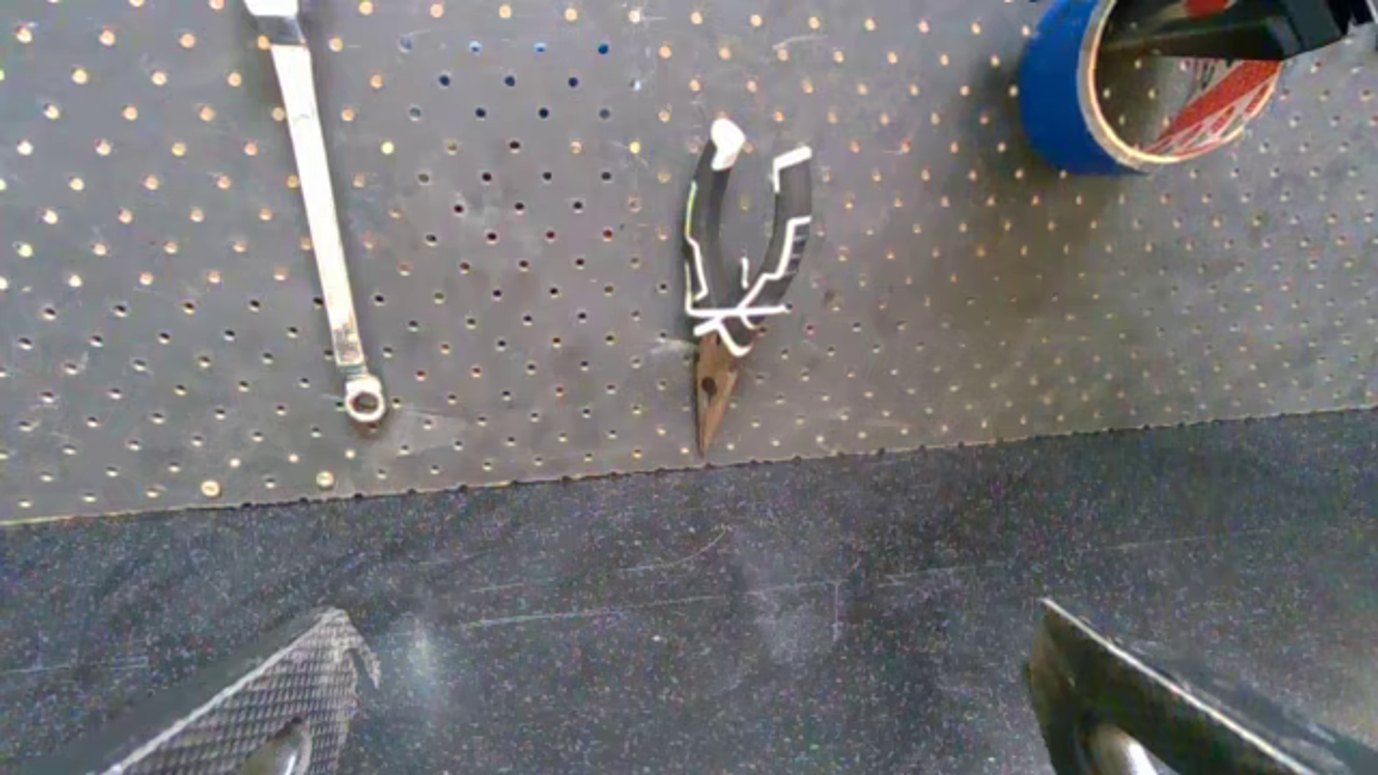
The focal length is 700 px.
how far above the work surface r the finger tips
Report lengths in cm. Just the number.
15.1
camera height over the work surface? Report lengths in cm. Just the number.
23.0
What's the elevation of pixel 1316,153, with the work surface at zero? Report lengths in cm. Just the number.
16.9
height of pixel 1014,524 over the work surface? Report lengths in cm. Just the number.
0.0
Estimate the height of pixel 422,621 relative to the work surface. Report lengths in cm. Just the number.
0.0
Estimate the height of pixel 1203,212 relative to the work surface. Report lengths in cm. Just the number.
13.9
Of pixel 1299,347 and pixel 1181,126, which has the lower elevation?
pixel 1299,347
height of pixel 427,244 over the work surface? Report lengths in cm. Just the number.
12.8
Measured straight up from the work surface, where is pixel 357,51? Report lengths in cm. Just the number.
20.5
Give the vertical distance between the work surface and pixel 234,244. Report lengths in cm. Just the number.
13.0
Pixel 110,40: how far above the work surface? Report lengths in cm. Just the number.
20.6
